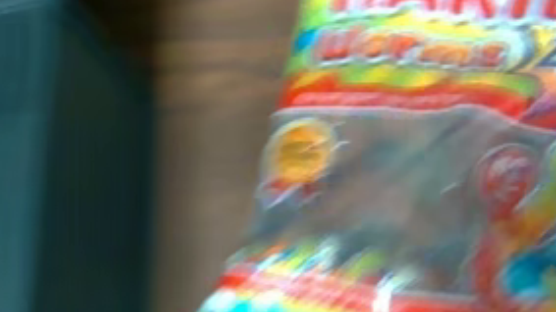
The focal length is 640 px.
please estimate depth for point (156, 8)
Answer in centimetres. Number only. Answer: 28.7
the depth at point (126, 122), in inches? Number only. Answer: 9.3
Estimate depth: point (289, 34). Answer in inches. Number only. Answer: 10.5
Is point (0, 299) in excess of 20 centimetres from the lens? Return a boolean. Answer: true
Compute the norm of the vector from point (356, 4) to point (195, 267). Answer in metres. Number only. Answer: 0.113
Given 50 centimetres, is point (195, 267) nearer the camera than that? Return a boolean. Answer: true
